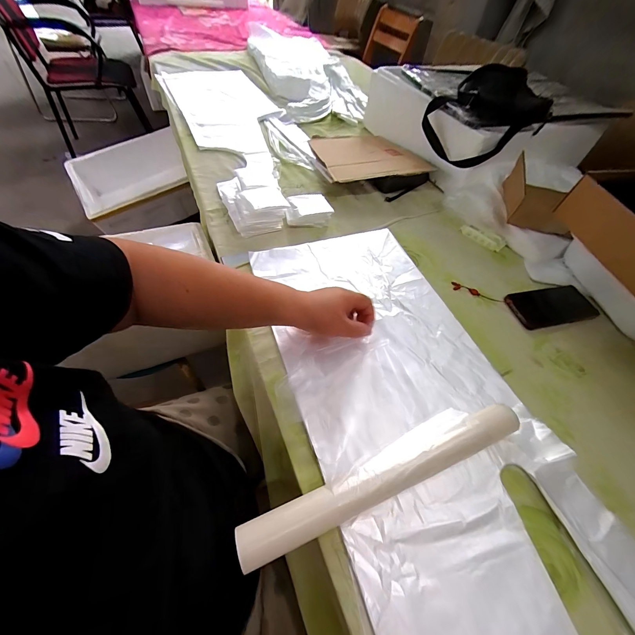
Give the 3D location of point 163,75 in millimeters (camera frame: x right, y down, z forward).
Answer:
(-588, -922, 1098)

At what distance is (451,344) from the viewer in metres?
0.473

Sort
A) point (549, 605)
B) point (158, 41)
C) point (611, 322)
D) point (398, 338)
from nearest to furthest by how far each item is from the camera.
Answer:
point (549, 605) < point (398, 338) < point (611, 322) < point (158, 41)

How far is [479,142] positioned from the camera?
24.51 inches

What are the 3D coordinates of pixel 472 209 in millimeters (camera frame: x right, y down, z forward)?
(351, -246, 653)

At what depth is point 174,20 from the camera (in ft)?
4.581

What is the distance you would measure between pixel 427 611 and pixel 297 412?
0.234 m

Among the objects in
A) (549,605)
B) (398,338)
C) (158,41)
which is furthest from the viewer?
(158,41)

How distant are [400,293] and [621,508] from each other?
39.7cm

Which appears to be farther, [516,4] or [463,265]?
[516,4]

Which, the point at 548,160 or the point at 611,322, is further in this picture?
the point at 548,160

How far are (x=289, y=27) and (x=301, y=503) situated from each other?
234.6 cm

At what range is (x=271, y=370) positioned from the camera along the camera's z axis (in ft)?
1.403

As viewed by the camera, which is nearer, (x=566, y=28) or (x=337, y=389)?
(x=337, y=389)

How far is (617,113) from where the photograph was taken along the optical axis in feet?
2.222

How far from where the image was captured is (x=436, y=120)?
699mm

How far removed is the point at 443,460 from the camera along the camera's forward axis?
0.336m

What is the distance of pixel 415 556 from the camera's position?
30.9 cm

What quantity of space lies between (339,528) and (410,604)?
92 mm

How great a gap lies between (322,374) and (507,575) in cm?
29.0

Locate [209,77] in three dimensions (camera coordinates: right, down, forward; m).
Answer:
(-0.422, -0.941, 1.130)

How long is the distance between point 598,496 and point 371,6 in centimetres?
288.1

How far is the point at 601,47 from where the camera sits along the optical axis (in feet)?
4.305
